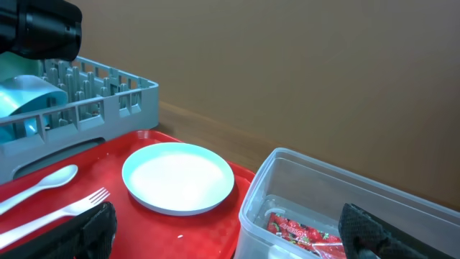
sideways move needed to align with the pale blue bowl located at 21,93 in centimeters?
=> 28.7 cm left.
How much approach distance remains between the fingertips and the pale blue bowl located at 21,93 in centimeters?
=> 23.5 cm.
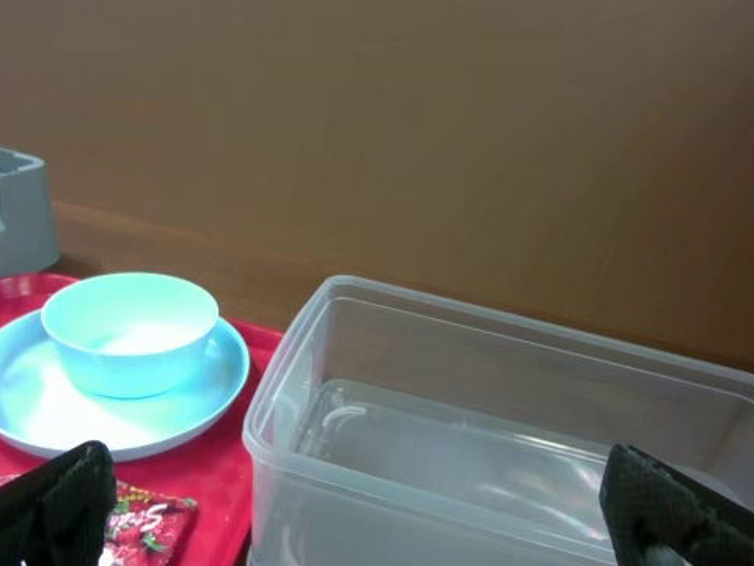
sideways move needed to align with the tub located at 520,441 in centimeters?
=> 11.9 cm right.
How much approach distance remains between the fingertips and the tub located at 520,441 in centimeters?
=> 22.2 cm.
